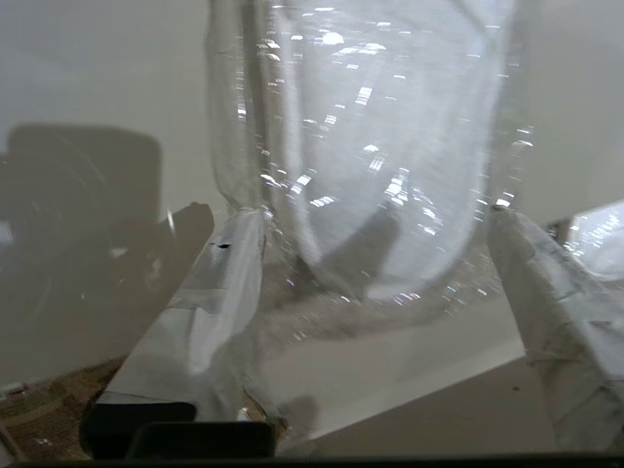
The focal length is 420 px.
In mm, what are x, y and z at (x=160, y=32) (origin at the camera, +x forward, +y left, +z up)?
(184, 64, 85)

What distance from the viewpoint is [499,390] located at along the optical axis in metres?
0.48

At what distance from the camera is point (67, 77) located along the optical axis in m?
0.18

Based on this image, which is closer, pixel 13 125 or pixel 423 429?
pixel 13 125

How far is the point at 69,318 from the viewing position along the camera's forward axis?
0.632 feet

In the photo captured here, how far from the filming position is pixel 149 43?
18.3 centimetres

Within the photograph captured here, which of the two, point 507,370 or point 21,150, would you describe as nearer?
point 21,150

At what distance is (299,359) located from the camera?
17.83 inches

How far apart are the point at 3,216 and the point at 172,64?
9.3 centimetres

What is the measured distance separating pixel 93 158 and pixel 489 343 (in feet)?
1.60

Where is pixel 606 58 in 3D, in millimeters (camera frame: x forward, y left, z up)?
(248, -178, 106)

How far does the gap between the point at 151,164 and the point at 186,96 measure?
3.3 centimetres

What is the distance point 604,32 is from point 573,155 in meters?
0.07

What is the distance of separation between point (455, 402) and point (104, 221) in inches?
17.30

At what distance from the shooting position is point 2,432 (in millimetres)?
361

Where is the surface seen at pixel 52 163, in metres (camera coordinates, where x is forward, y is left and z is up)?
(0.182, 0.107, 0.029)

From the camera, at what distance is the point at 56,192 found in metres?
0.18

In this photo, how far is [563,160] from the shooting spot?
248mm

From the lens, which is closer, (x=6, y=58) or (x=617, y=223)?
(x=6, y=58)

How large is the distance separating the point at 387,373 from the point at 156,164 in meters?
0.38

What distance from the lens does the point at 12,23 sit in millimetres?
170
